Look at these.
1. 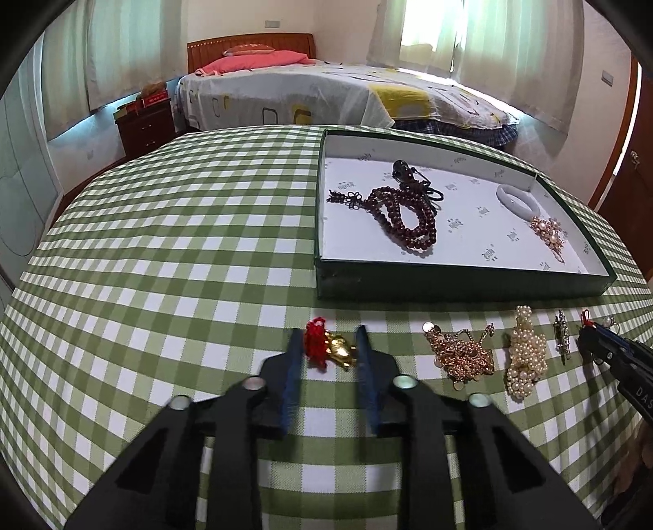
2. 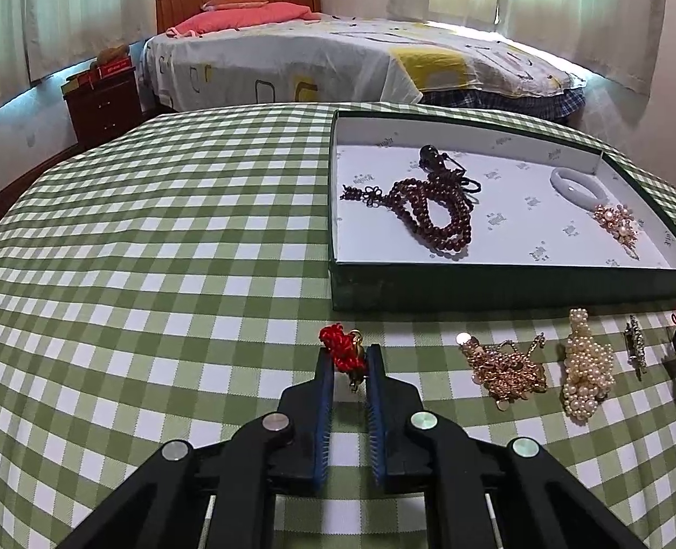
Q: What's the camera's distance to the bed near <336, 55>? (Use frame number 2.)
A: Roughly 538mm
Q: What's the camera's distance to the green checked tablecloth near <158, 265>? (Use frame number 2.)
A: Roughly 192mm
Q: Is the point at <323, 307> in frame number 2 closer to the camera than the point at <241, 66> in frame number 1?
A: Yep
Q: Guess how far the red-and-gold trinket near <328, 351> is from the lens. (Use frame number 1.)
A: Roughly 124mm
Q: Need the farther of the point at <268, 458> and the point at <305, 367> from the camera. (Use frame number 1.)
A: The point at <305, 367>
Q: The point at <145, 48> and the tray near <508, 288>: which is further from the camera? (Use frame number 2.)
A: The point at <145, 48>
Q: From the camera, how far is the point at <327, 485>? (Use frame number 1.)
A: Roughly 82mm
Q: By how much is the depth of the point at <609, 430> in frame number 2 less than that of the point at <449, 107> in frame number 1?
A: 488mm
